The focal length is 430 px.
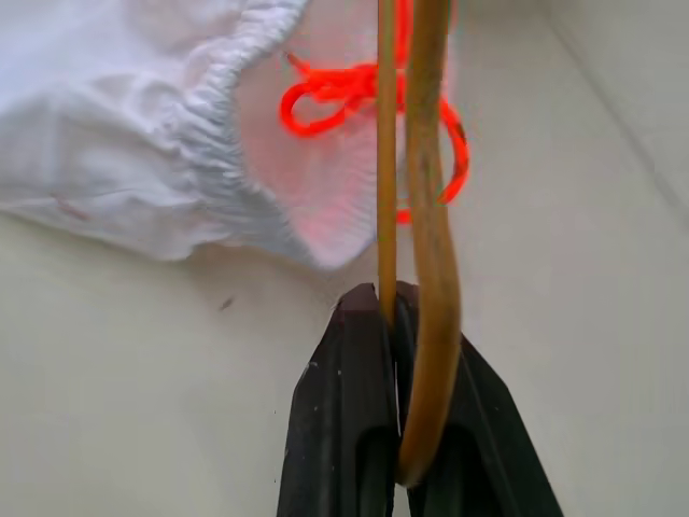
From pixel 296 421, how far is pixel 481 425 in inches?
1.02

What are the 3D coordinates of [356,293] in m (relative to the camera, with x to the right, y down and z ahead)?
(0.003, 0.006, 0.081)

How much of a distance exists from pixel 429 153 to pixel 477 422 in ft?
0.122

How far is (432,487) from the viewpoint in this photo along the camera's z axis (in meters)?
0.061

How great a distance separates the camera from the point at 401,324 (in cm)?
7.3

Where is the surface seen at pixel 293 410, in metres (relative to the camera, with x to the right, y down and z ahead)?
(-0.007, 0.022, 0.064)

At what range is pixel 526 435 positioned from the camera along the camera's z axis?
0.061 metres

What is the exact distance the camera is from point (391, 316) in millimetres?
76

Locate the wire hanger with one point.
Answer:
[430,217]

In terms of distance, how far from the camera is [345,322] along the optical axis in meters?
0.074

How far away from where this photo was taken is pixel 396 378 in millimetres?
69

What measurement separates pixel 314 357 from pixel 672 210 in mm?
244

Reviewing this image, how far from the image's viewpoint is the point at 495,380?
0.214 ft

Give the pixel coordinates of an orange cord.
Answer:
(345, 91)

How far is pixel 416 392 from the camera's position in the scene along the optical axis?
0.201ft

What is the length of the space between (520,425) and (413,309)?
0.023 meters
